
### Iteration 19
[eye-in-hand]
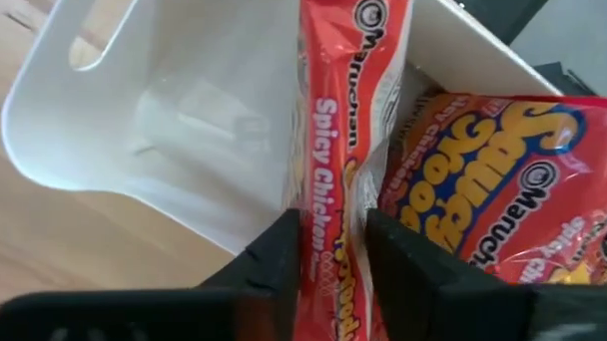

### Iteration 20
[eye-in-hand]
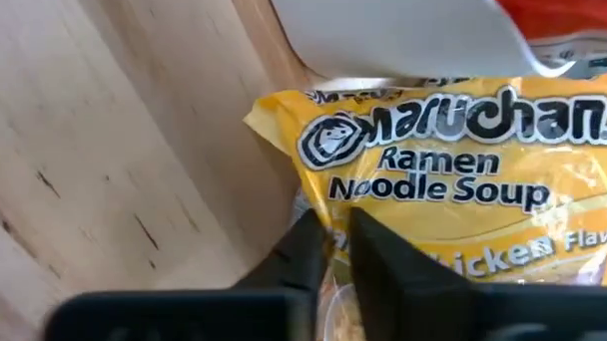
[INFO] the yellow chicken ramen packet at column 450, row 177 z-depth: 9.6 centimetres
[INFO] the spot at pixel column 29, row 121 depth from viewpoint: 8.6 centimetres
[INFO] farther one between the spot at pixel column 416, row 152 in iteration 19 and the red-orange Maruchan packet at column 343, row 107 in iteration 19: The spot at pixel column 416, row 152 in iteration 19
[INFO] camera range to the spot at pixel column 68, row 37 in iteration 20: 8.8 centimetres
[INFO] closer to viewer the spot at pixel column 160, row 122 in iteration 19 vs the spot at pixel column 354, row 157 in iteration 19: The spot at pixel column 354, row 157 in iteration 19
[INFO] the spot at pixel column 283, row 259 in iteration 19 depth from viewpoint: 6.9 centimetres
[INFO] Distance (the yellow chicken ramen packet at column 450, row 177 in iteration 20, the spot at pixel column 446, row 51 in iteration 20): 3.7 centimetres
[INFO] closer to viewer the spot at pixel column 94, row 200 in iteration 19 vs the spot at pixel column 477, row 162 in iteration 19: The spot at pixel column 477, row 162 in iteration 19
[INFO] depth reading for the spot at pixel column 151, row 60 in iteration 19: 18.6 centimetres
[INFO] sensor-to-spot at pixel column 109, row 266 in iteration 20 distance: 10.0 centimetres
